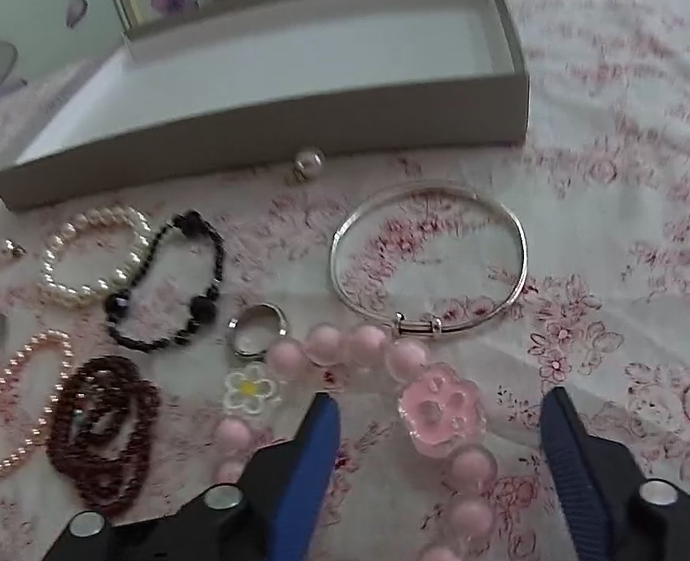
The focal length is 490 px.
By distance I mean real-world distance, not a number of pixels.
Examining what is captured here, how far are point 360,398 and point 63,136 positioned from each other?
0.328 m

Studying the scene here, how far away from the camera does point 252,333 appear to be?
0.541 feet

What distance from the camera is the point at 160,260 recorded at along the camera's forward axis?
0.659 feet

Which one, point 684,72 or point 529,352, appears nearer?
point 529,352

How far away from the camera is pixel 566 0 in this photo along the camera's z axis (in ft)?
1.003

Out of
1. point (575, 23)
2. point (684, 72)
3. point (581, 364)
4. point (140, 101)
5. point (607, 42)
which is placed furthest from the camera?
point (140, 101)

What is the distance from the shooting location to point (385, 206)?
0.189 meters

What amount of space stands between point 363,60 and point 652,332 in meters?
0.229

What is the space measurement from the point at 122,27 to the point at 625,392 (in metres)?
1.750

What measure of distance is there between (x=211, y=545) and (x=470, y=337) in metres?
0.100

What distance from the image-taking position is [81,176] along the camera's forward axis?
0.242 metres

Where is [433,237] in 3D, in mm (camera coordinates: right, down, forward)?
(32, -16, 173)

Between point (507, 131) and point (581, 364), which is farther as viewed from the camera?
point (507, 131)

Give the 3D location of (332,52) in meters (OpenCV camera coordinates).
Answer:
(-0.013, -0.148, 0.294)

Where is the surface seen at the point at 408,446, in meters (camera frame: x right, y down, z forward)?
(0.016, 0.045, 0.127)

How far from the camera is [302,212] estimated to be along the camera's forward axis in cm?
19.8

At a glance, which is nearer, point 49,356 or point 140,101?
point 49,356

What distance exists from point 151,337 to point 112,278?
0.039 metres

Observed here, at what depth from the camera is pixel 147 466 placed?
0.458 ft

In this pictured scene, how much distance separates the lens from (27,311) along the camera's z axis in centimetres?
20.7

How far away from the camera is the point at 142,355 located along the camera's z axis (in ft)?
0.557

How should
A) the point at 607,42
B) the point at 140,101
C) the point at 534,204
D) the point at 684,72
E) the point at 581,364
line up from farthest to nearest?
the point at 140,101 → the point at 607,42 → the point at 684,72 → the point at 534,204 → the point at 581,364

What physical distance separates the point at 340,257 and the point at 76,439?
0.120 m
